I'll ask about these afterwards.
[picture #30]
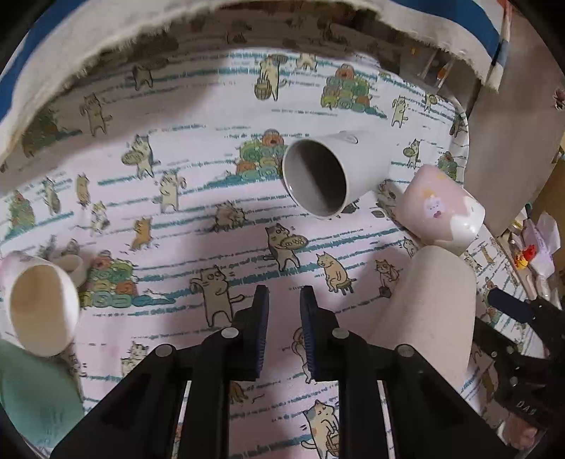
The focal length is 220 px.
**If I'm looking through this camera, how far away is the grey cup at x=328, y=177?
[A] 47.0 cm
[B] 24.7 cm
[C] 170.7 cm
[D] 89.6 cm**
B

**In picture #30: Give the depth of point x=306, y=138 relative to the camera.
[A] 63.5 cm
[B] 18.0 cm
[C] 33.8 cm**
B

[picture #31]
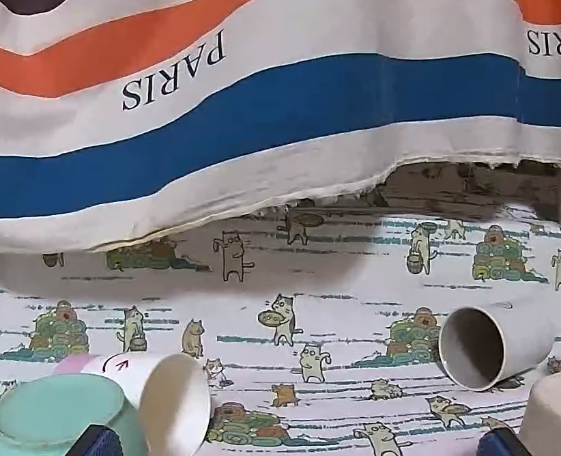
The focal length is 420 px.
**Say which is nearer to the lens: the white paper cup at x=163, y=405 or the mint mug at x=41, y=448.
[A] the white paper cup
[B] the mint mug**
B

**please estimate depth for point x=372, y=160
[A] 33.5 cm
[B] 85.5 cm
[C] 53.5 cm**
A

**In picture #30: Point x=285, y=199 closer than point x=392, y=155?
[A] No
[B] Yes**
B

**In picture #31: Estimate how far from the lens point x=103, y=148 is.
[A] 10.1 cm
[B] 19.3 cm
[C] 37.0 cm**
C

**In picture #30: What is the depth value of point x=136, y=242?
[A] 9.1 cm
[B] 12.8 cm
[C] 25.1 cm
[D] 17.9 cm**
D

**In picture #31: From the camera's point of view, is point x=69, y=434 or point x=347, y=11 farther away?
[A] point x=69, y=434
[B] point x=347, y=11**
B

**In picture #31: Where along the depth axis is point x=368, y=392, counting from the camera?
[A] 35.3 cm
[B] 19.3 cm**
A

